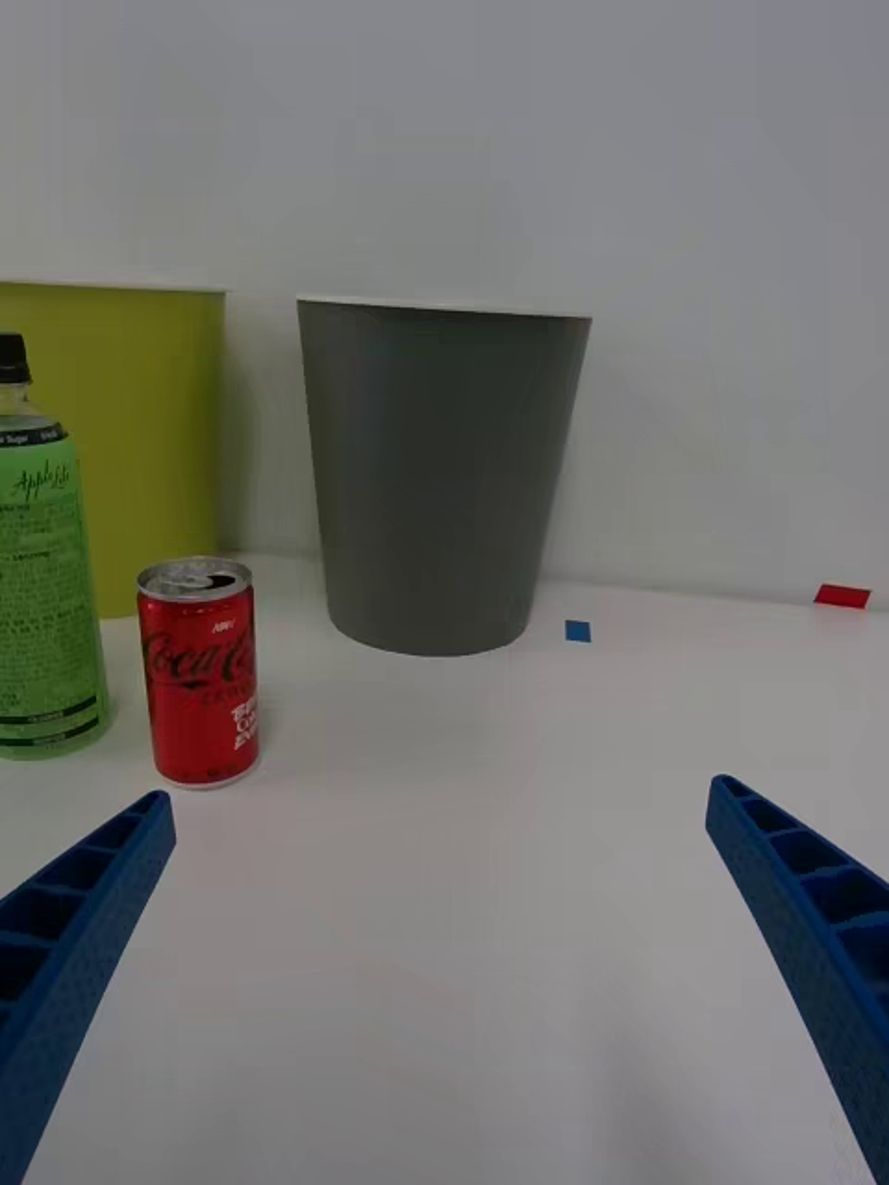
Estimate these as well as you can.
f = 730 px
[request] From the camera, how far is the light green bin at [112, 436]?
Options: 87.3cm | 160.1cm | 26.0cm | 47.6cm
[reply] 47.6cm
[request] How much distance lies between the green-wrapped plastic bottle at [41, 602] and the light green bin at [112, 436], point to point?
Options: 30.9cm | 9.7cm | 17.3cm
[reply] 17.3cm
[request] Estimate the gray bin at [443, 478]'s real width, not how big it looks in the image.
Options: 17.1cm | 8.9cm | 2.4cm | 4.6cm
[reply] 17.1cm
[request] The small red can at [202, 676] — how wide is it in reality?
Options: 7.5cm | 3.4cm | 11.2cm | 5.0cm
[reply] 5.0cm
